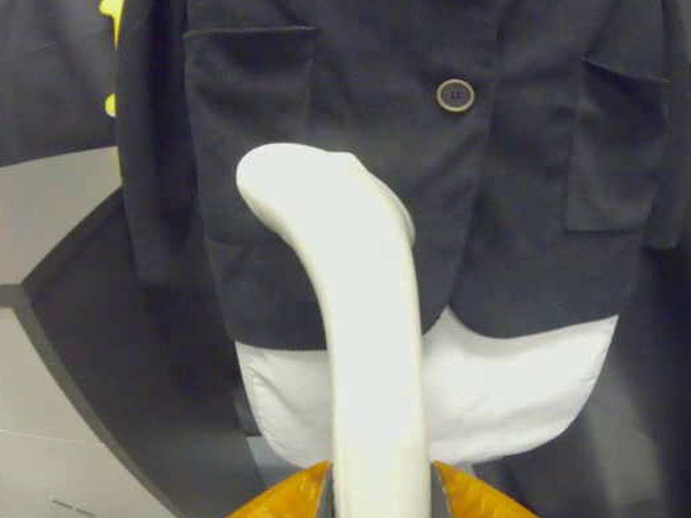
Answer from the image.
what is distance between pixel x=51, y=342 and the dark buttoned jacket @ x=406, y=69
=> 0.268 m
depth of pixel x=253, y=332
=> 0.257 m
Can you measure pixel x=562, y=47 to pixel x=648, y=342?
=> 0.529 m
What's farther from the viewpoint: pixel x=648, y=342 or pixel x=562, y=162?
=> Pixel x=648, y=342
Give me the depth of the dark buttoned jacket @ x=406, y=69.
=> 0.214 m
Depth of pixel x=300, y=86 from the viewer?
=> 0.219 m
